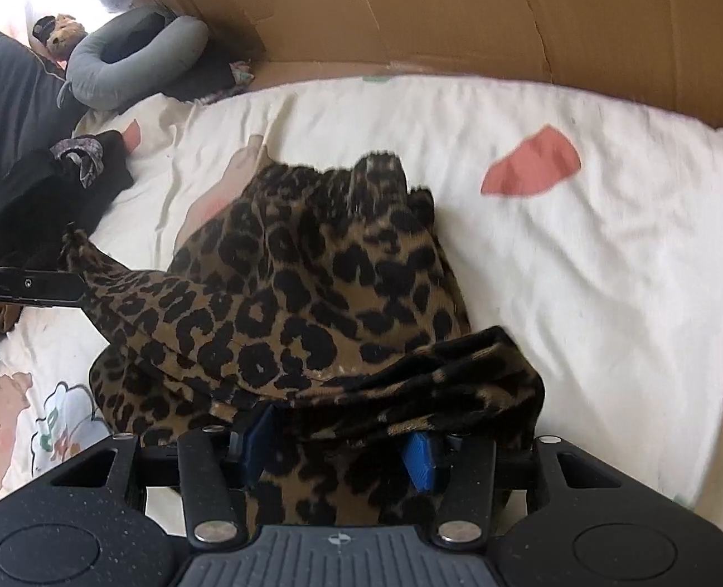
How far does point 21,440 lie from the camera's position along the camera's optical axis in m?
0.32

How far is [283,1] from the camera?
1.551 ft

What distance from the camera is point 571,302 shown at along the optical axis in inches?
7.52

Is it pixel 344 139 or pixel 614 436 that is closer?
pixel 614 436

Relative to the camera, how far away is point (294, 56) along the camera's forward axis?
0.58 meters

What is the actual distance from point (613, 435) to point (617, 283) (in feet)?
0.26

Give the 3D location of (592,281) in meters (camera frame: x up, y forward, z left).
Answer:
(0.008, 0.191, -0.121)

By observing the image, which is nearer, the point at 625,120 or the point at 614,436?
the point at 614,436

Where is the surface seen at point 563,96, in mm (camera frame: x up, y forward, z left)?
(158, 271, -161)

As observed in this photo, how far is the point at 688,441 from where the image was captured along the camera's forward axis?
0.12 metres

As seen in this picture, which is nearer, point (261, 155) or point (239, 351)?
point (239, 351)

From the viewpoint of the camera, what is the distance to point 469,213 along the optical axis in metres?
0.25

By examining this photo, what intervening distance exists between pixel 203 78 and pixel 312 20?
0.23 m

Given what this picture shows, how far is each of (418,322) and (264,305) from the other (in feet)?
0.25

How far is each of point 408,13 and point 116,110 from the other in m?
0.53

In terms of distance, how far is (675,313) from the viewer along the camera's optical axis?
0.16 metres

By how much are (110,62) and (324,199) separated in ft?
2.15

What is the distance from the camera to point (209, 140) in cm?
46.7

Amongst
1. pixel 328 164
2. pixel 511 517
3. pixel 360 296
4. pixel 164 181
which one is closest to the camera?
pixel 511 517

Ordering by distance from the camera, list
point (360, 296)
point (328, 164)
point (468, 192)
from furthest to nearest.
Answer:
point (328, 164), point (468, 192), point (360, 296)

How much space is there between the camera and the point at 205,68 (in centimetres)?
59.6

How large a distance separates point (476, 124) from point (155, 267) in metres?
0.32

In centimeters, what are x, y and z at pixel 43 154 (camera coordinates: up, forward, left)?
(23.7, 49.3, 51.3)
